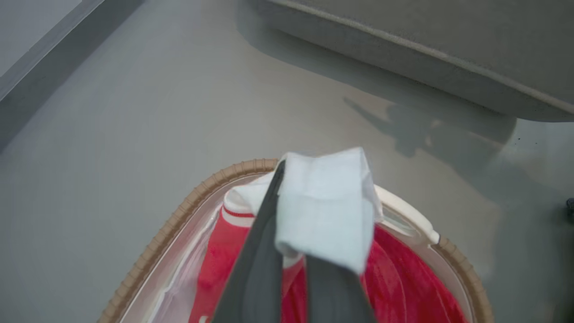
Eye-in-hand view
Does the gap between the lens and pixel (x=191, y=172) exceed 10 centimeters? Answer: Yes
How far is pixel (x=167, y=209) located from the floor at pixel (x=134, y=111) in centimetres? Answer: 17.9
Looking at this photo, what's the depth of pixel (x=456, y=34) in centimetres? Answer: 22.8
